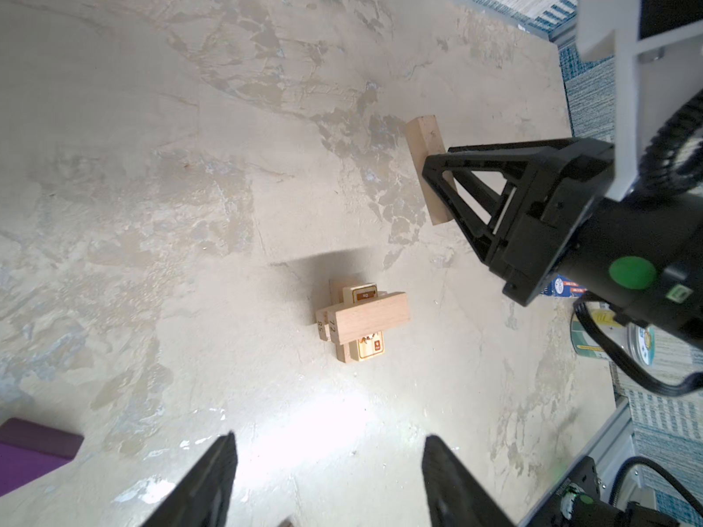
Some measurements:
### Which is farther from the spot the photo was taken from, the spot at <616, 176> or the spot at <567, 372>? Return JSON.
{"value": "spot at <567, 372>"}

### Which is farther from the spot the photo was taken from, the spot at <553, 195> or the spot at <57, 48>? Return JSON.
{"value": "spot at <57, 48>"}

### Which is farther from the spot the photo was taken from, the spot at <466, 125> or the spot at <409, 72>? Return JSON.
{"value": "spot at <466, 125>"}

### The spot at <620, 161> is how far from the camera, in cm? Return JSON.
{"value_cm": 13.7}

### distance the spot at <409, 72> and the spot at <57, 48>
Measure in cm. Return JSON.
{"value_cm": 34.8}

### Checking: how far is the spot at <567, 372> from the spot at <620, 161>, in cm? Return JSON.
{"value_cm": 52.7}

